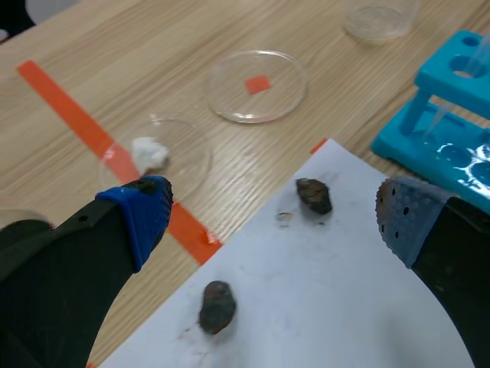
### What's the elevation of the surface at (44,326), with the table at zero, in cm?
12.5 centimetres

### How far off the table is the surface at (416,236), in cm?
9.6 centimetres

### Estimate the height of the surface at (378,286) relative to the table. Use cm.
0.0 centimetres

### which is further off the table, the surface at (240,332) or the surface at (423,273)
the surface at (423,273)

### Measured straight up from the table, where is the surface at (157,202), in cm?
10.2 centimetres

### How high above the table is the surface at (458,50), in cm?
7.4 centimetres

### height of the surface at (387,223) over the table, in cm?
8.5 centimetres

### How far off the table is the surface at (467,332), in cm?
9.6 centimetres

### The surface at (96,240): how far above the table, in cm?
12.0 centimetres

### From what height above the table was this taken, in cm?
19.0 centimetres

